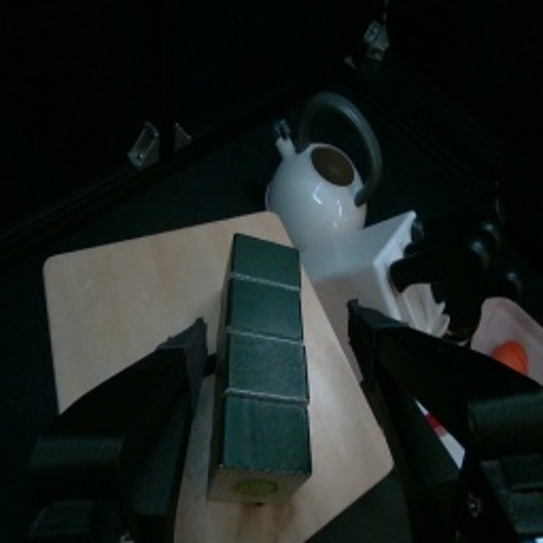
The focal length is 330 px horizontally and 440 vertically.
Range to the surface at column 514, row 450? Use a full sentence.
The depth of the surface at column 514, row 450 is 7.3 centimeters.

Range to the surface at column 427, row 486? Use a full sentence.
The depth of the surface at column 427, row 486 is 10.2 centimeters.

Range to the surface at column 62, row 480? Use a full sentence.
The depth of the surface at column 62, row 480 is 6.8 centimeters.

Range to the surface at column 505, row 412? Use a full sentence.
The depth of the surface at column 505, row 412 is 7.4 centimeters.

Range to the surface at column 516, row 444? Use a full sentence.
The depth of the surface at column 516, row 444 is 7.3 centimeters.

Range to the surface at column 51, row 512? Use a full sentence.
The depth of the surface at column 51, row 512 is 6.8 centimeters.

